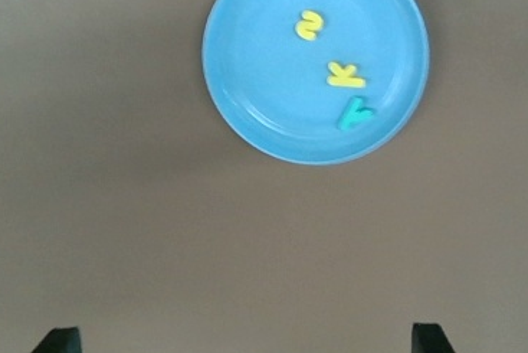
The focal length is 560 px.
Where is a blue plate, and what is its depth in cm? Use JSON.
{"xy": [317, 38], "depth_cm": 50.0}
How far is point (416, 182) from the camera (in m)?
0.549
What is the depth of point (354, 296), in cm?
59.9
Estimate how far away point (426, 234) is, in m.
0.568
